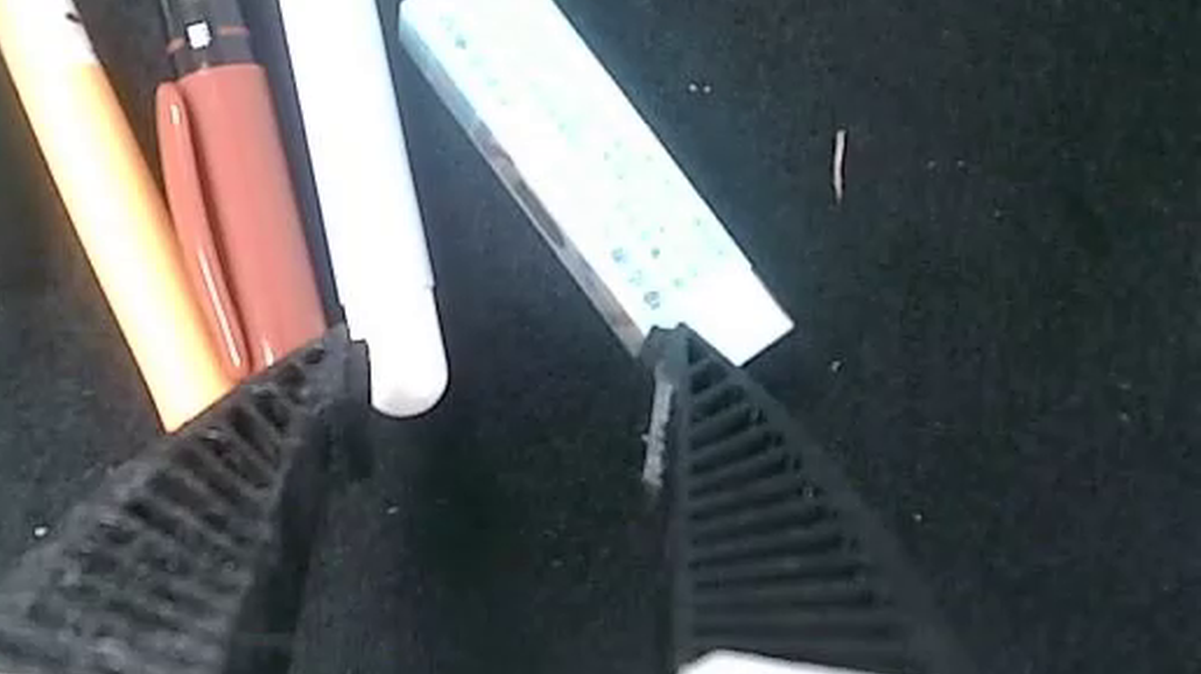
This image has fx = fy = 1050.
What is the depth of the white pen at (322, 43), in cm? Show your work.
True size ≈ 1.3 cm
Endpoints: (288, 51), (382, 32)
Apparent size = √((382 − 288)² + (51 − 32)²) = 96 px
Depth = focal length × true size / apparent size = 1050 × 1.3 / 96 = 14.2 cm
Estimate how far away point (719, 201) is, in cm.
15.6
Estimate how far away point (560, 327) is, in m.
0.15
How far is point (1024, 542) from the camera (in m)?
0.15
